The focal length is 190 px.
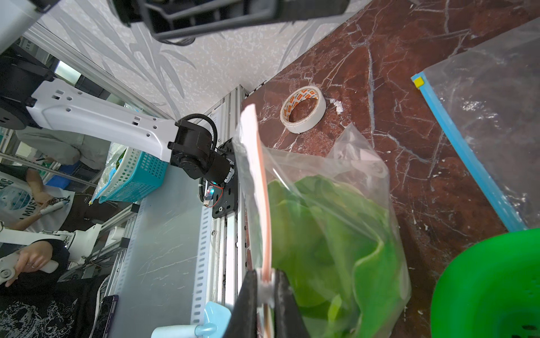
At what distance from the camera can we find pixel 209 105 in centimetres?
69.3

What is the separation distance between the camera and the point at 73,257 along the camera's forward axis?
73.9 cm

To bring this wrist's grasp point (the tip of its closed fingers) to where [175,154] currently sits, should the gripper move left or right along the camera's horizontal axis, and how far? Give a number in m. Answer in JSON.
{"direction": "left", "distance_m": 0.162}

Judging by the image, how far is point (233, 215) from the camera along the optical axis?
40.5cm

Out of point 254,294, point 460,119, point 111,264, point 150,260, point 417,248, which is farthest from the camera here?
point 111,264

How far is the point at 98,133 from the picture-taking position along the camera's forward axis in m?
0.313

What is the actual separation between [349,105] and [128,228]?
801mm

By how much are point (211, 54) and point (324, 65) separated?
0.338 metres

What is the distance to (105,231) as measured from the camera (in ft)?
2.637

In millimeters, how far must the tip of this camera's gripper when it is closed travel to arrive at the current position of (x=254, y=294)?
19

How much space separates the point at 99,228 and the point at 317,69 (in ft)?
3.399

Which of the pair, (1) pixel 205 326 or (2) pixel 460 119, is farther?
(1) pixel 205 326

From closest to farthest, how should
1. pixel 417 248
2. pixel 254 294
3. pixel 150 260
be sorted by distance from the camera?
pixel 254 294, pixel 417 248, pixel 150 260

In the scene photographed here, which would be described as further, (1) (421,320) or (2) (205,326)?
(2) (205,326)

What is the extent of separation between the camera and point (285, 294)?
75 millimetres

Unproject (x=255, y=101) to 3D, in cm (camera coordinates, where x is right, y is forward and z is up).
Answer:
(-2.3, 53.7, 18.1)

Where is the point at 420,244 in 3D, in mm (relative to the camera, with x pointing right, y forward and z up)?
(175, 211, -76)

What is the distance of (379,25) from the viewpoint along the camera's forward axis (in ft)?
1.236

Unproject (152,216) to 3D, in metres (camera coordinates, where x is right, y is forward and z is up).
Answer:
(-0.364, 0.624, -0.140)

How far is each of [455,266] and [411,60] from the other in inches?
12.23

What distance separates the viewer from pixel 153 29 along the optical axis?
0.100 metres

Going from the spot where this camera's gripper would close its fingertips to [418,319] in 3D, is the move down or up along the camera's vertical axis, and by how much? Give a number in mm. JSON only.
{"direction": "down", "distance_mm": 88}

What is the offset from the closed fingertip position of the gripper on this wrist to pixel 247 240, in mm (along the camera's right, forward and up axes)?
(-30, 259, -72)

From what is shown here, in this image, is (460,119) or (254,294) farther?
(460,119)

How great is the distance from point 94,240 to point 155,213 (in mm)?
421

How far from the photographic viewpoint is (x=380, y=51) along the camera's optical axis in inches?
13.79

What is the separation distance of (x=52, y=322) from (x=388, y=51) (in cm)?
120.7
